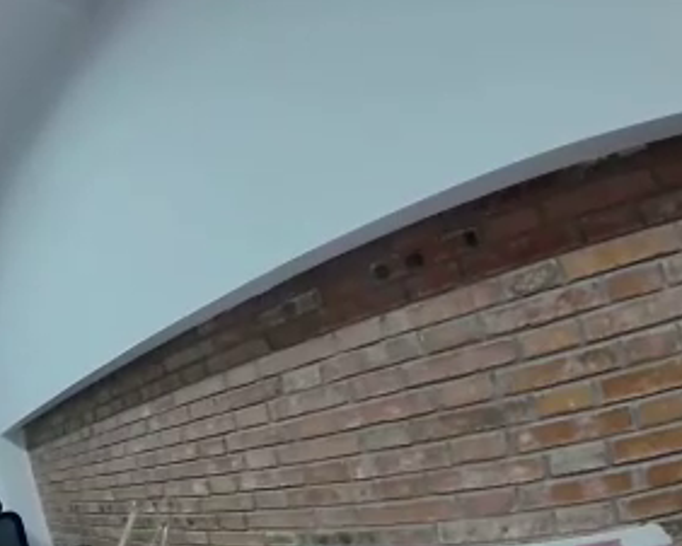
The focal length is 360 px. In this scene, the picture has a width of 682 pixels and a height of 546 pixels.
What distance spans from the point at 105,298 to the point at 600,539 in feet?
4.63

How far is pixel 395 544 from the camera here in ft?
2.18

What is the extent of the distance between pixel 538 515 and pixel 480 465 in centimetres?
15.6

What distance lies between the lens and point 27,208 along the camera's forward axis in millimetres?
1449

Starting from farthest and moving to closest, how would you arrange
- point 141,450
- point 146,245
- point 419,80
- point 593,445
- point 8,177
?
point 8,177 → point 141,450 → point 146,245 → point 419,80 → point 593,445

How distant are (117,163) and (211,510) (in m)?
1.16

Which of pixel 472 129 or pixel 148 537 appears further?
pixel 148 537

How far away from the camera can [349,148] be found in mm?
742

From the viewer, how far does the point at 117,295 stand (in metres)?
1.00

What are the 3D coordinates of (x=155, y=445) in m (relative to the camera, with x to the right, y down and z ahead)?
(-0.624, 0.554, 1.030)

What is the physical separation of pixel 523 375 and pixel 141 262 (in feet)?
3.23

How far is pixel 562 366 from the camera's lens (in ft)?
2.07

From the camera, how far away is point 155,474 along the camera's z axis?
1010 mm

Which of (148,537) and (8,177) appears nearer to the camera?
(148,537)

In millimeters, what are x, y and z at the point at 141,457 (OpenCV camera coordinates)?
(-710, 622, 1054)

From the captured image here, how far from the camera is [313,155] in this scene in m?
0.77

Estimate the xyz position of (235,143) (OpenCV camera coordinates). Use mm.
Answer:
(-237, -314, 874)

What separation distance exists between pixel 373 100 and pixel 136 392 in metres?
1.12

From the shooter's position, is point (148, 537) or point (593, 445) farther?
point (148, 537)

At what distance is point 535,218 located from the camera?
707mm

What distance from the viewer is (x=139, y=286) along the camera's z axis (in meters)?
0.96

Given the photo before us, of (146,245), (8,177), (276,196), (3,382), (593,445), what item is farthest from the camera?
(8,177)

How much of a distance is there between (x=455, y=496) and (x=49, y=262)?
1649 millimetres
